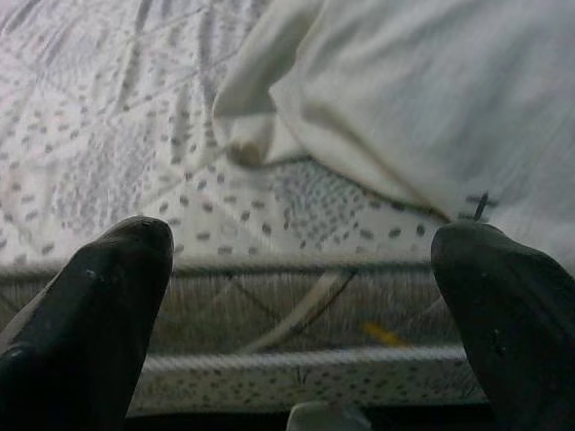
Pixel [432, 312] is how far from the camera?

approx. 25.6 cm

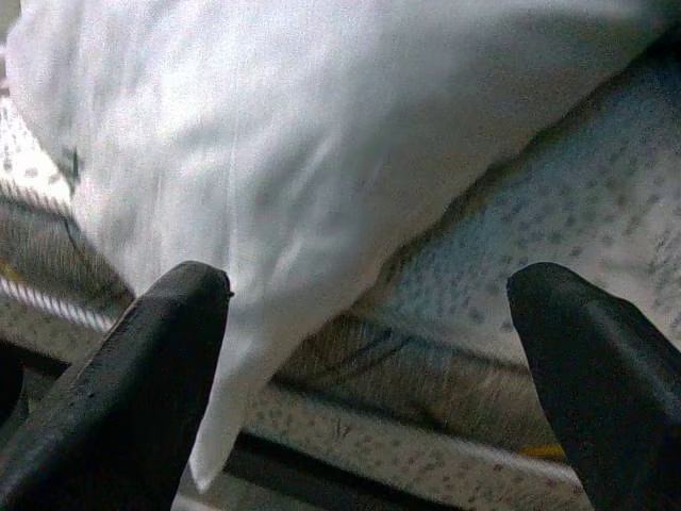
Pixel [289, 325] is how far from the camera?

approx. 16.2 cm

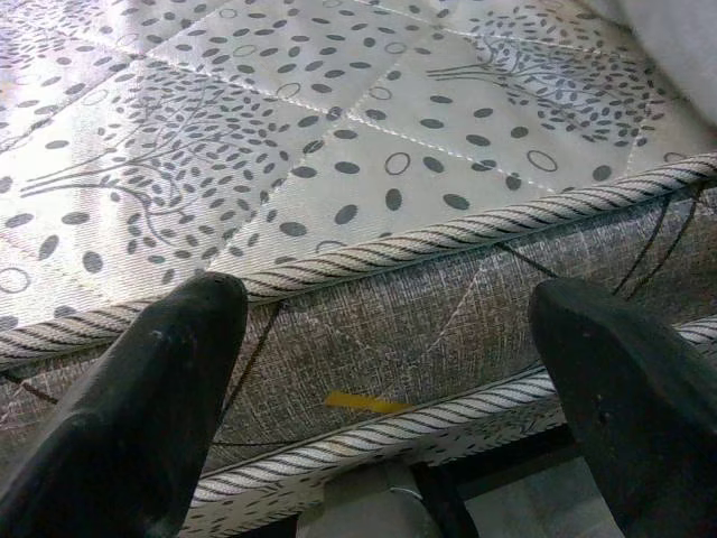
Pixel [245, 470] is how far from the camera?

approx. 15.2 cm

